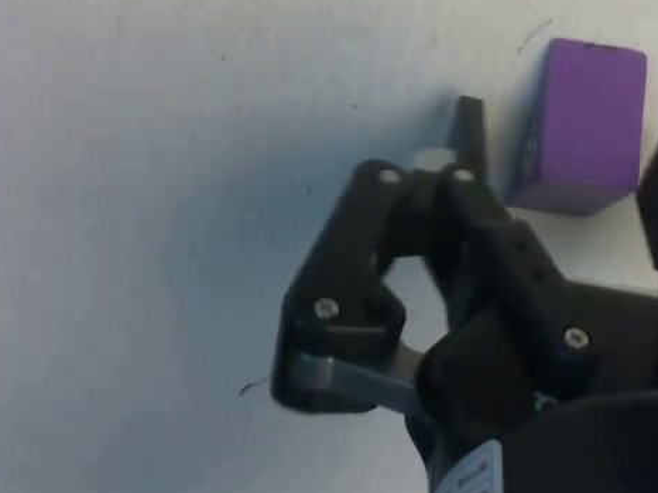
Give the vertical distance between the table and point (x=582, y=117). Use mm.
18 mm

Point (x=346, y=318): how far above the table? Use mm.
117 mm

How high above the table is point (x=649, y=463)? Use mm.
160 mm

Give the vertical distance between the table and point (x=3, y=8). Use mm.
0 mm

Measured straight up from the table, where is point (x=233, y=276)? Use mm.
0 mm

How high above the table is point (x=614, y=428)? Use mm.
153 mm

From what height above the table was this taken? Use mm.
231 mm

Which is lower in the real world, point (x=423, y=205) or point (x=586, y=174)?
point (x=586, y=174)

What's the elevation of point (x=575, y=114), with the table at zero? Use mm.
17 mm

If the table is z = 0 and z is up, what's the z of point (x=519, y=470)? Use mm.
157 mm

